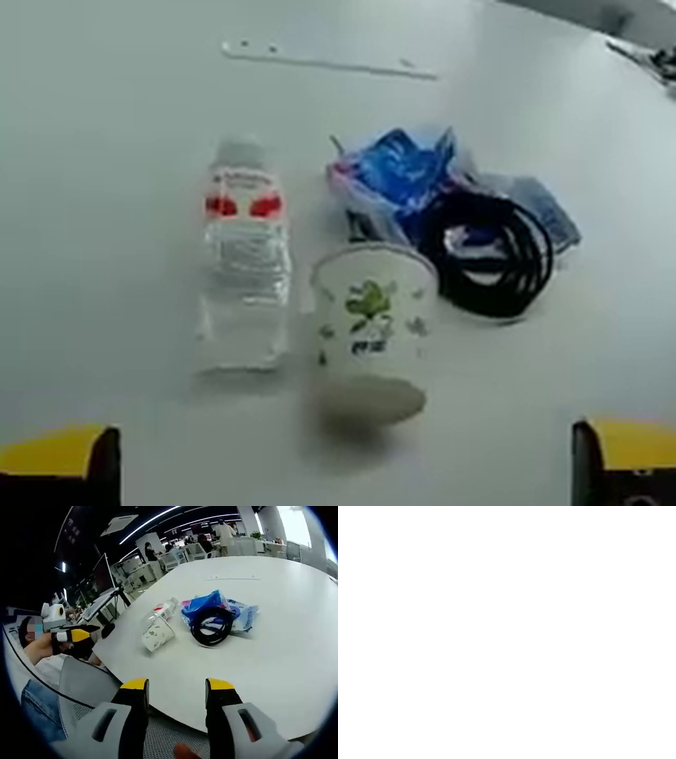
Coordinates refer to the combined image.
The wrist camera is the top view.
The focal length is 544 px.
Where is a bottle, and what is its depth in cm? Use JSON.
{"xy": [245, 257], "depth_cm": 28.8}
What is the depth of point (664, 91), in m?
1.284
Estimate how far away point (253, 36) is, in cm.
66.0
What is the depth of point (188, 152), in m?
0.426
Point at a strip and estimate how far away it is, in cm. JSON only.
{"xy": [325, 55], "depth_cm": 67.9}
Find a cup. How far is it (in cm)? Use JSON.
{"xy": [373, 327], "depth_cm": 26.3}
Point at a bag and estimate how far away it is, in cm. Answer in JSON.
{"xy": [407, 168], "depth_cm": 43.2}
